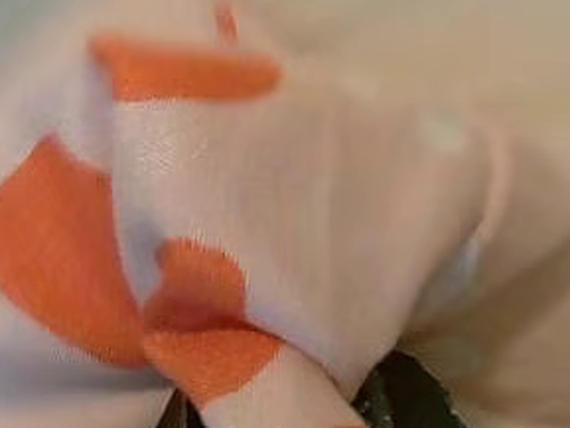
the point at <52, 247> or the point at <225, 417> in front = point at <225, 417>
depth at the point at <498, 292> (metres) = 0.10
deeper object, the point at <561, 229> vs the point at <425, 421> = point at <561, 229>
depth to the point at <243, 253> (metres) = 0.07
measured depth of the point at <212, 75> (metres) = 0.08
